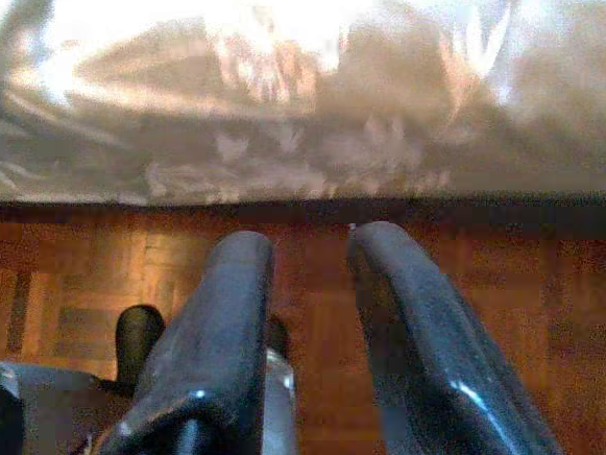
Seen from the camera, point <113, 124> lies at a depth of 30.1 cm.
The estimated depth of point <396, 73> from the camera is 26.7 cm.
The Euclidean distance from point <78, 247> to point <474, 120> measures 61.0 cm.
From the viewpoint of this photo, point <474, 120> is 29.3 cm away.
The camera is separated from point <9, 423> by 30.3 cm.
